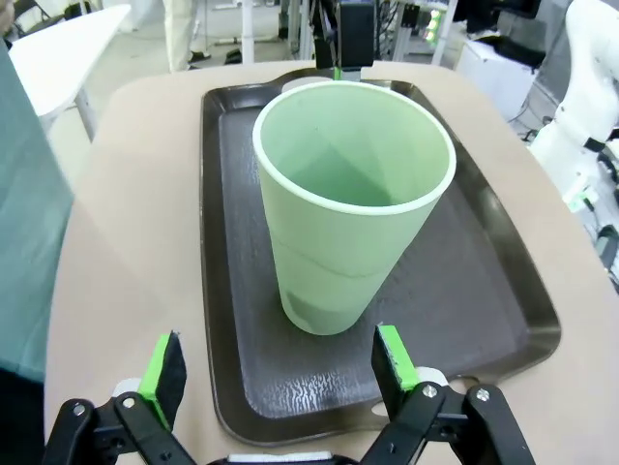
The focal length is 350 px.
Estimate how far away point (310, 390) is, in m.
0.232
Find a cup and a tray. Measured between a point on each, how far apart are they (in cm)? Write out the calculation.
Cup: pixel (348, 212), depth ≈ 12.1 cm
Tray: pixel (464, 292), depth ≈ 28.6 cm
Gap in the image plane ≈ 13.9 cm
Depth gap = 28.6 − 12.1 = 16.5 cm
Straight-line distance = √(gap in the image plane² + depth gap²) = √(13.9² + 16.5²) = 21.6 cm
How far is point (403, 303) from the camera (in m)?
0.276
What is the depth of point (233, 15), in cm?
264.9
